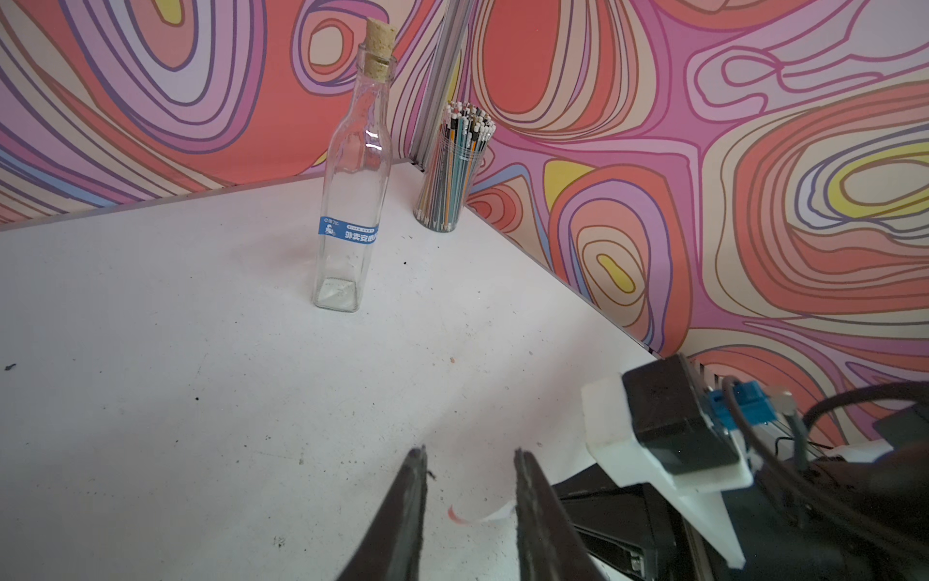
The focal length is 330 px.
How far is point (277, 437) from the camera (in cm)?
27.9
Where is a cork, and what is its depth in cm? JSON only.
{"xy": [382, 33], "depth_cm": 23.9}
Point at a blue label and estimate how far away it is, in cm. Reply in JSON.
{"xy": [337, 228], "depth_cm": 31.4}
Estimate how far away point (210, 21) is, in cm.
37.6
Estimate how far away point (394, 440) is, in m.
0.31
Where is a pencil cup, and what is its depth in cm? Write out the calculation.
Position in the image: (456, 158)
Opposite edges: (431, 229), (462, 140)
Span in pixels = √((462 - 431)² + (229 - 140)²) = 94 px
True span ≈ 15.2 cm
Distance = focal length · true span / span in pixels = 330 · 15.2 / 94 = 53.4 cm
